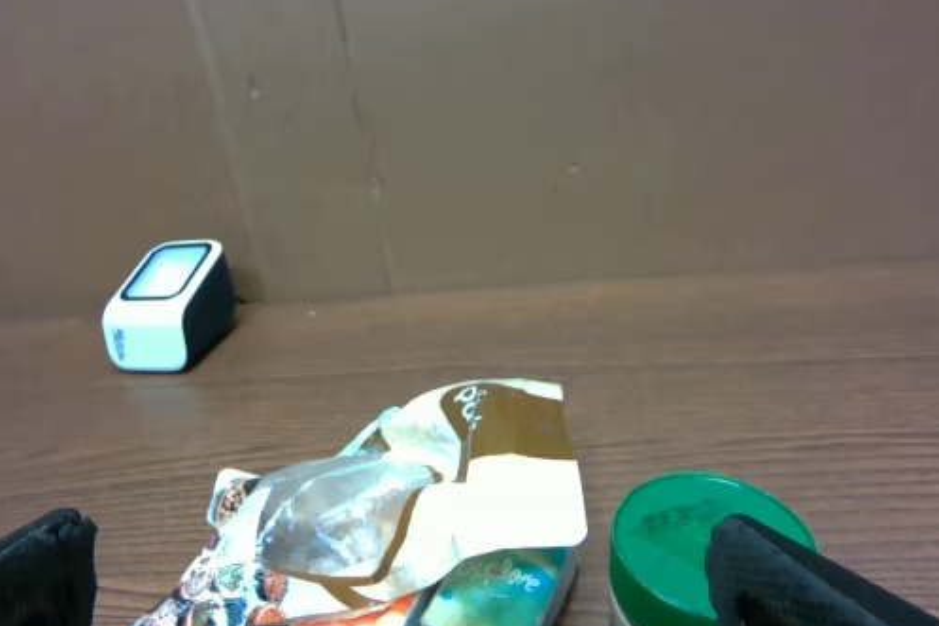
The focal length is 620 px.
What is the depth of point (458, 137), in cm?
56.5
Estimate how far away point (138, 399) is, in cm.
52.7
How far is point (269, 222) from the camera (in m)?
0.641
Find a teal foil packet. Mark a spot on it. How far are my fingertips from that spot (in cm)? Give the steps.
Where the fingertips would meet: at (414, 544), depth: about 9.5 cm
Teal foil packet: at (499, 598), depth: about 26.4 cm
Ahead = object depth - fingertip depth = 26.4 - 9.5 = 16.9 cm
Right of the fingertips: about 3.6 cm
Down from the fingertips: about 8.6 cm
Distance = sqrt(ahead^2 + right^2 + down^2) = sqrt(16.9^2 + 3.6^2 + 8.6^2) = 19.3 cm
